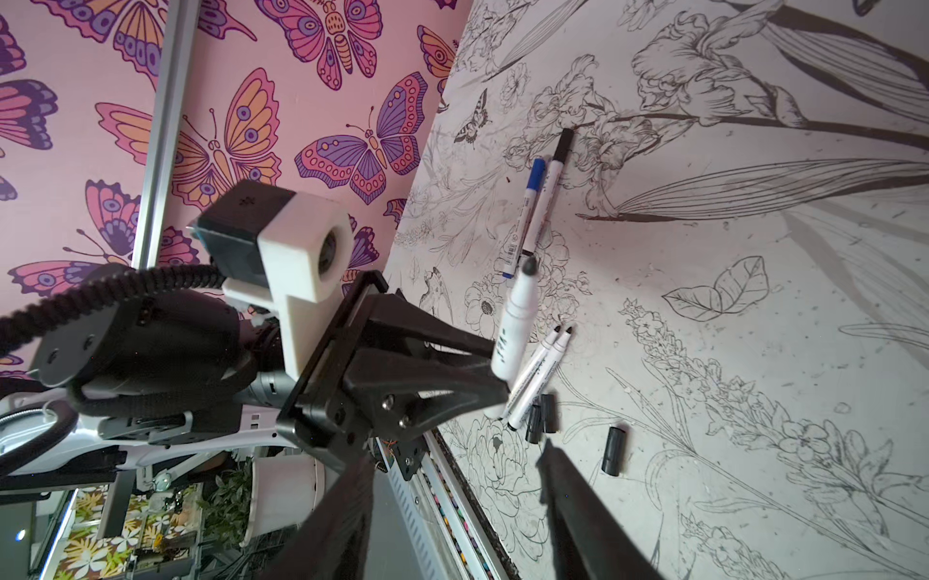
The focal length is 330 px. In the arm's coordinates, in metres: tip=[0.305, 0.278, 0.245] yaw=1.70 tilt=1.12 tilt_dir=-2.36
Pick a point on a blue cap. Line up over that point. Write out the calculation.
Blue cap: at (537, 174)
Where the gripper would land: (707, 427)
Offset right in the image ≈ -0.108 m
Offset up in the image ≈ 0.255 m
Image right, in the arm's axes = (cos(yaw), sin(yaw)) = (cos(1.70), sin(1.70)) = (-0.129, 0.992)
Image up, in the arm's axes = (-sin(yaw), cos(yaw)) = (-0.992, -0.129)
Move = offset right × image right + offset up × image up = -0.108 × (-0.129, 0.992) + 0.255 × (-0.992, -0.129) = (-0.239, -0.140) m
Goal = tip + move = (0.305, 0.278) + (-0.239, -0.140) = (0.066, 0.138) m
Distance to move = √((-0.239)² + (-0.140)²) = 0.277 m
Lined up before the move (within 0.02 m)? 0.277 ≥ 0.02, so no
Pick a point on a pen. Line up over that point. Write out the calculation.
Pen: at (520, 309)
Where the gripper would land: (707, 427)
Offset right in the image ≈ 0.000 m
Offset up in the image ≈ 0.050 m
Image right, in the arm's axes = (cos(yaw), sin(yaw)) = (cos(1.70), sin(1.70)) = (-0.129, 0.992)
Image up, in the arm's axes = (-sin(yaw), cos(yaw)) = (-0.992, -0.129)
Move = offset right × image right + offset up × image up = 0.000 × (-0.129, 0.992) + 0.050 × (-0.992, -0.129) = (-0.050, -0.006) m
Goal = tip + move = (0.305, 0.278) + (-0.050, -0.006) = (0.255, 0.272) m
Distance to move = √((-0.050)² + (-0.006)²) = 0.050 m
Lined up before the move (within 0.02 m)? 0.050 ≥ 0.02, so no
